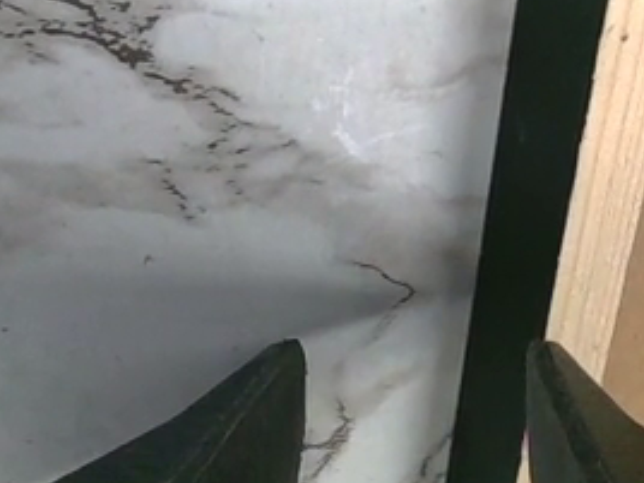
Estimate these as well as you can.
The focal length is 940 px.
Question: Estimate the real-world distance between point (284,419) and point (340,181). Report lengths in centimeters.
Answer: 3.6

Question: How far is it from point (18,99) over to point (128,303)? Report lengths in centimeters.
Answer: 3.3

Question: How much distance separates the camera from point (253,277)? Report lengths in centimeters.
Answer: 14.4

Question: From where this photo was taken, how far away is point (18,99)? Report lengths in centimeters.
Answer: 11.9

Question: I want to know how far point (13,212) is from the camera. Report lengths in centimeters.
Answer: 12.5

